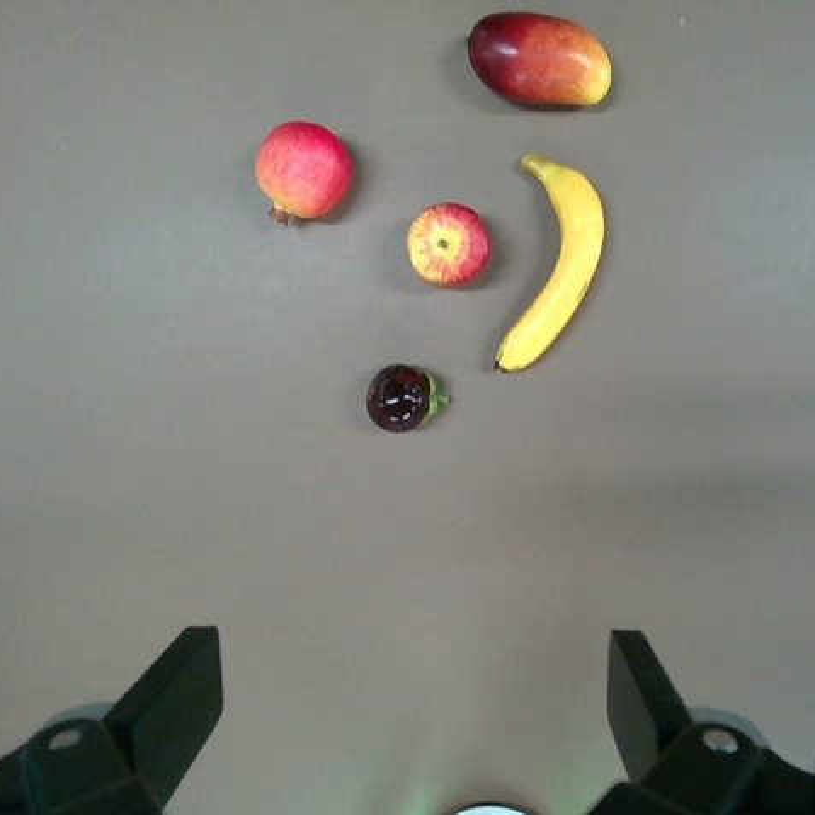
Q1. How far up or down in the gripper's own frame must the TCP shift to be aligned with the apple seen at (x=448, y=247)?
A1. Up 167 mm.

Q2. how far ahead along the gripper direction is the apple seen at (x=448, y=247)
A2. 397 mm.

